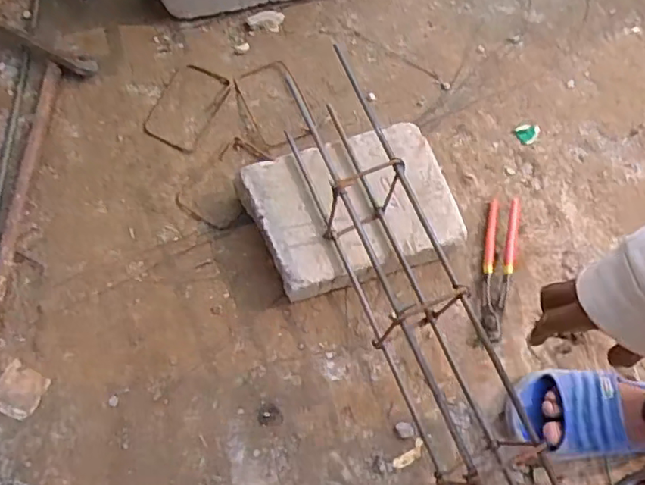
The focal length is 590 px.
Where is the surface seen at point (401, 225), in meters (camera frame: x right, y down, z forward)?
(0.108, -0.023, 0.805)

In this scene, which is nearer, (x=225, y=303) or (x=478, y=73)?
(x=225, y=303)

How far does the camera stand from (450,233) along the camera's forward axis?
800 millimetres

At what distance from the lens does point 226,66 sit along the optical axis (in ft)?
3.137

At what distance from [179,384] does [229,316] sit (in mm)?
111

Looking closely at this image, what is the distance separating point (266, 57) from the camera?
969mm

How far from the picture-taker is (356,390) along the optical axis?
0.802 metres

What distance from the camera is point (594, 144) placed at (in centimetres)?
95.8

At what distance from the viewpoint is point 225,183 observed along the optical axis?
896 millimetres

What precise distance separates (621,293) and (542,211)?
45.3 cm

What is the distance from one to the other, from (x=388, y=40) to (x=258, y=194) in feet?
1.307

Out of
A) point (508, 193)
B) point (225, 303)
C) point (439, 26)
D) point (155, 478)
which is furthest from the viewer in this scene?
point (439, 26)

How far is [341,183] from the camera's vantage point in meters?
0.665

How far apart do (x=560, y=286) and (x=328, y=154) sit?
1.274 feet

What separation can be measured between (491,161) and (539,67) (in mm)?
205

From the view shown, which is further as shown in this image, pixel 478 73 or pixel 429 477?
pixel 478 73

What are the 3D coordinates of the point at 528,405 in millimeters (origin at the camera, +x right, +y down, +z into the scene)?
(272, 215, 780)

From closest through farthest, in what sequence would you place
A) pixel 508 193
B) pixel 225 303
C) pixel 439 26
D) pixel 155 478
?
pixel 155 478
pixel 225 303
pixel 508 193
pixel 439 26

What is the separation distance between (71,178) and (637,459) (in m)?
0.886

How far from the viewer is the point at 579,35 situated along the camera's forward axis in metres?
1.035

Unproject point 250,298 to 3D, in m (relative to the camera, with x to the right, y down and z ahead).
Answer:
(-0.101, 0.077, 0.820)

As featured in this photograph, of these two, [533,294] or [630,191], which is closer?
[533,294]

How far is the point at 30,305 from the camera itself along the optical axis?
813mm
